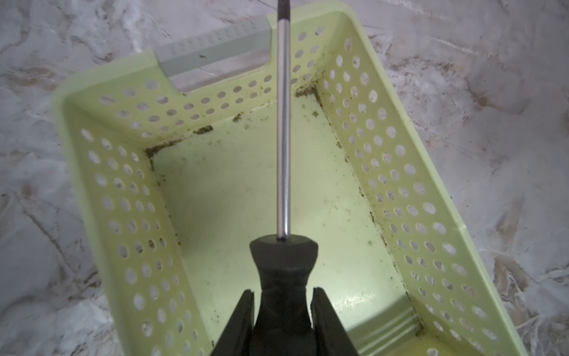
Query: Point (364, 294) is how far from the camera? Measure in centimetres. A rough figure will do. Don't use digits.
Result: Nineteen centimetres.
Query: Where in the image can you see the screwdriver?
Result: (283, 138)
